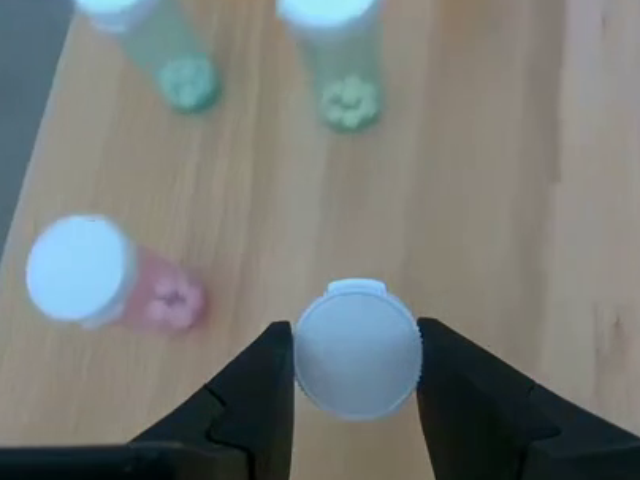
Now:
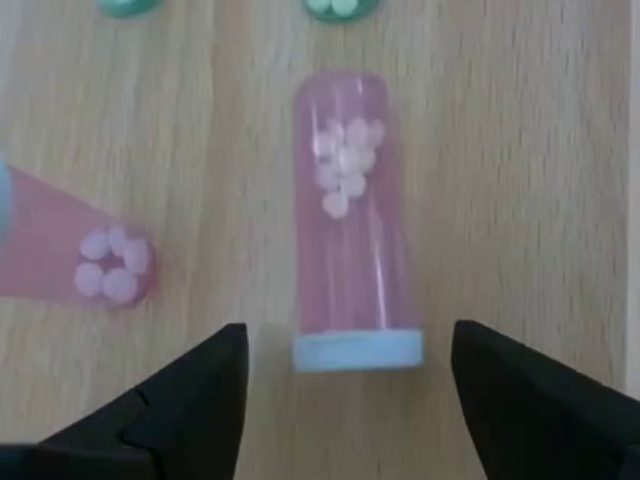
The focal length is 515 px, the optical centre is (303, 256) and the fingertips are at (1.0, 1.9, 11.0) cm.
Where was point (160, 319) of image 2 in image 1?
[207, 341]
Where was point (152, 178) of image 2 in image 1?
[206, 238]
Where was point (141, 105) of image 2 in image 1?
[199, 181]
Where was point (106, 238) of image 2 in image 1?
[174, 283]
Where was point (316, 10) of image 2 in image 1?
[331, 121]
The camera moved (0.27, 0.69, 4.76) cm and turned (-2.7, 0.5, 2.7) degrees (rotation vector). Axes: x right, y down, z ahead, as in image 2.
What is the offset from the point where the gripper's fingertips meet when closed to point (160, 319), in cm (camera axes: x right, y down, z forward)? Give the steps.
Same point in image 1: (207, 341)
Lens distortion: small
With the camera's turn undone = (207, 341) rotated by (2.7, -0.5, -2.7) degrees = (207, 321)
Parallax in x = 207 - 160 = 47 px
Pixels from centre = 207 - 303 = -96 px
Depth = (focal length * move right - pixels from centre * move ahead) / parallax = (515 * 0.27 - (-96) * 4.76) / 47 = (139.05 - (-456.96)) / 47 = 596.01 / 47 = 12.7 cm
Right of the camera = (x - centre x) * depth / focal length = (160 - 303) * 12.7 / 515 = -3.5 cm
Down from the camera = (y - centre y) * depth / focal length = (319 - 256) * 12.7 / 515 = 1.6 cm
From the fingertips = (right, down, depth) - fingertips = (-3.5, 1.6, 12.7) - (1.0, 1.9, 11.0) = (-4.5, -0.3, 1.7) cm
If I closed now, would that point be between the fingertips? no
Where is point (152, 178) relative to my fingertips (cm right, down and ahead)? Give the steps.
Same point in image 1: (206, 238)
Lens distortion: small
With the camera's turn undone = (206, 238) rotated by (2.7, -0.5, -2.7) degrees = (200, 218)
Parallax in x = 200 - 152 = 48 px
Pixels from centre = 200 - 303 = -103 px
Depth = (focal length * move right - pixels from centre * move ahead) / parallax = (515 * 0.27 - (-103) * 4.76) / 48 = (139.05 - (-490.28)) / 48 = 629.33 / 48 = 13.1 cm
Right of the camera = (x - centre x) * depth / focal length = (152 - 303) * 13.1 / 515 = -3.8 cm
Down from the camera = (y - centre y) * depth / focal length = (178 - 256) * 13.1 / 515 = -2.0 cm
From the fingertips = (right, down, depth) - fingertips = (-3.8, -2.0, 13.1) - (1.0, 1.9, 11.0) = (-4.8, -3.9, 2.1) cm
If I closed now, would that point be between the fingertips? no
